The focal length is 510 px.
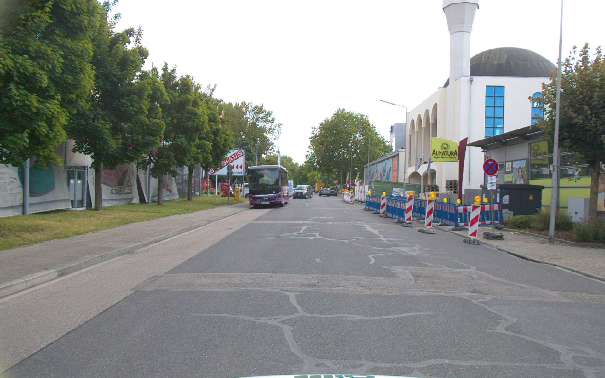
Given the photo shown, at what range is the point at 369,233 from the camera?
17.2 m

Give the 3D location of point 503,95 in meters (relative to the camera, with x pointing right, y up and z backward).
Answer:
(18.47, 8.11, -47.88)

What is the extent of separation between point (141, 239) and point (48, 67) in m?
5.00

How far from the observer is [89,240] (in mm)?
13732

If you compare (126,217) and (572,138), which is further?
(126,217)

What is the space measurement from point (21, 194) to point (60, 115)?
8368mm

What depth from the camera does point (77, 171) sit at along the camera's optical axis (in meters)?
26.1

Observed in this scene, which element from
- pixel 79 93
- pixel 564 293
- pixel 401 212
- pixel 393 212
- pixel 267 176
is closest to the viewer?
pixel 564 293

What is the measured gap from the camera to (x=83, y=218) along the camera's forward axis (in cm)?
1987

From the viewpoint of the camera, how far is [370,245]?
13.7 m

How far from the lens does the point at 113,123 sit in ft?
76.5

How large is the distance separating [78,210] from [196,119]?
1022 centimetres

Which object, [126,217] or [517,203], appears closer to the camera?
[126,217]

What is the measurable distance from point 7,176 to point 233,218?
10.2m

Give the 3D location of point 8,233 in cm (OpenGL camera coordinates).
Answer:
(-805, -123, -1371)

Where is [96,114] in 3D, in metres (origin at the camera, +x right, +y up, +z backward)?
(-8.76, 2.82, -21.18)

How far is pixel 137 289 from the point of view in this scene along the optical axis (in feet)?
25.7

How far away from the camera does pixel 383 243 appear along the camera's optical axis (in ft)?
47.9

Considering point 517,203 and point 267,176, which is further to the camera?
point 267,176

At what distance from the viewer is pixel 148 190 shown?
3663 centimetres

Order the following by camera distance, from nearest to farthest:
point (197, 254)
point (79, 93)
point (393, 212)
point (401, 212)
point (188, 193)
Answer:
point (197, 254) → point (79, 93) → point (401, 212) → point (393, 212) → point (188, 193)

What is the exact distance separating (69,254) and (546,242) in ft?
47.0

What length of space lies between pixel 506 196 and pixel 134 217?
1806 centimetres
